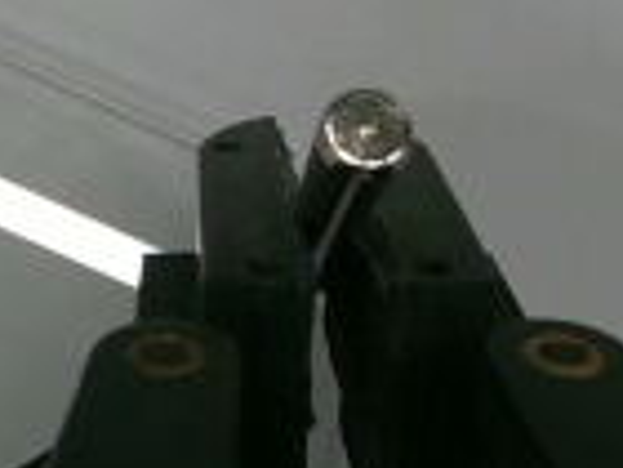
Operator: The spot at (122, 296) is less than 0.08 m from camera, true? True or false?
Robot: False
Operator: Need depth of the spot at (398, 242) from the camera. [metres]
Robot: About 0.083 m
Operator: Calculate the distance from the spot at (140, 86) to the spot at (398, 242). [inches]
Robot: About 2.4 in
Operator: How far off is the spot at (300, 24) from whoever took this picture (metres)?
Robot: About 0.137 m
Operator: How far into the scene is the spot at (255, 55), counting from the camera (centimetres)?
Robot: About 13.5 cm
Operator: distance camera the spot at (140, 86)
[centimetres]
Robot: About 13.2 cm
